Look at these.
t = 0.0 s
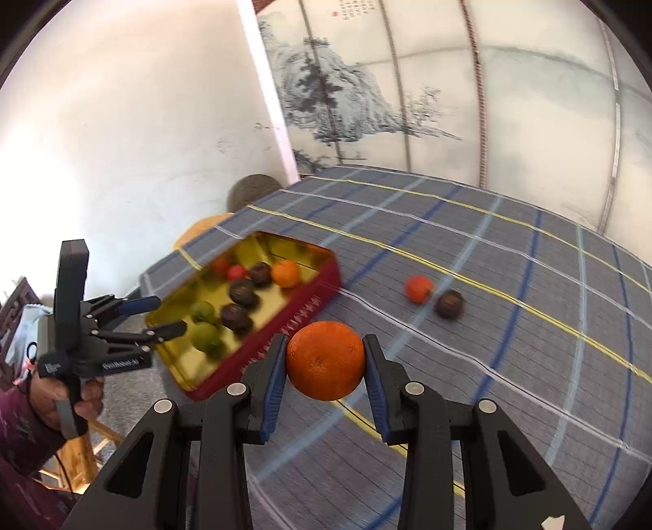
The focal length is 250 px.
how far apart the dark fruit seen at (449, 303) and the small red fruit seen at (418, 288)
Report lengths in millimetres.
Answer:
About 40 millimeters
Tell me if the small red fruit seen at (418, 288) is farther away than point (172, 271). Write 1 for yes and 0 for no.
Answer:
0
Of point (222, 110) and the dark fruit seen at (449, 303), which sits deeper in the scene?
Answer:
Point (222, 110)
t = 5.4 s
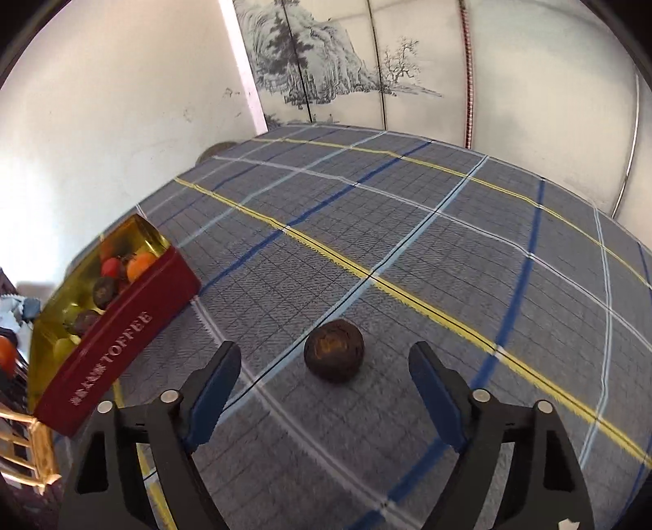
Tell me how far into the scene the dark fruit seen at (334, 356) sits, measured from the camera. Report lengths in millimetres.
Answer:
About 125 millimeters
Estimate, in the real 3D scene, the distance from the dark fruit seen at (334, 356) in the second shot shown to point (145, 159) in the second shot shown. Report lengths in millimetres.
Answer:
About 1738 millimeters
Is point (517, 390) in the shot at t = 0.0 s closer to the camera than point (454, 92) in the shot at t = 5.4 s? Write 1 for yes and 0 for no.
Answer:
1
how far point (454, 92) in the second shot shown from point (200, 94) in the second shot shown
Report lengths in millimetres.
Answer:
About 1520 millimeters
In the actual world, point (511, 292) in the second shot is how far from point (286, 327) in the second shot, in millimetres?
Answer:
About 167 millimeters
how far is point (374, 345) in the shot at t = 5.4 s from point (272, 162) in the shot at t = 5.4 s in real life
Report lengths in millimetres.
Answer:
About 365 millimeters
